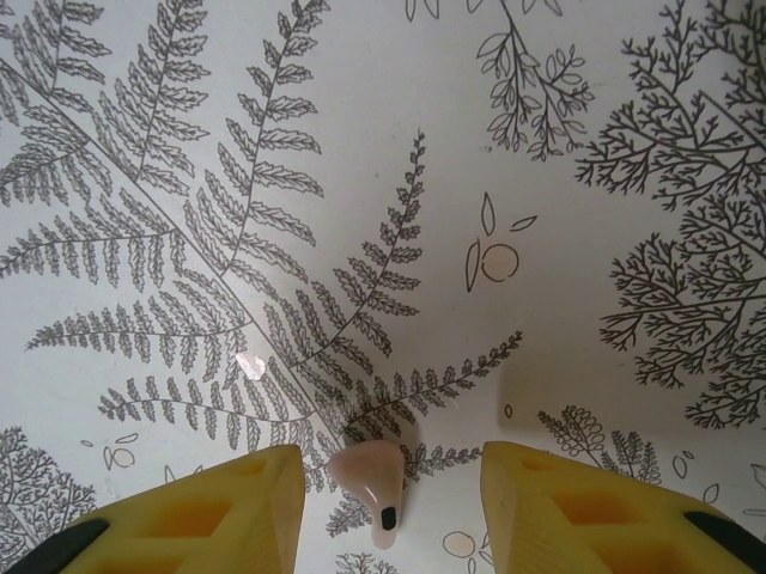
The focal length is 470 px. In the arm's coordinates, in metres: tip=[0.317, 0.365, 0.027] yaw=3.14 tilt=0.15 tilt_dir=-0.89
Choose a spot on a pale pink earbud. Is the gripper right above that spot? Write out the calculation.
Pale pink earbud: at (371, 474)
Where the gripper would land: (396, 427)
Error right in the picture ~ -0.005 m
Error up in the picture ~ -0.008 m
Picture right, in the arm's axes = (cos(yaw), sin(yaw)) = (cos(3.14), sin(3.14)) = (-1.000, 0.002)
Picture up, in the arm's axes = (-sin(yaw), cos(yaw)) = (-0.002, -1.000)
Move = error right * picture right + error up * picture up = -0.005 * (-1.000, 0.002) + (-0.008) * (-0.002, -1.000) = (0.005, 0.008) m
New position = tip + move = (0.317, 0.365) + (0.005, 0.008) = (0.322, 0.373) m
Distance to move = sqrt(0.005**2 + 0.008**2) = 0.009 m
Lined up (within 0.02 m)? 0.009 < 0.02, so yes
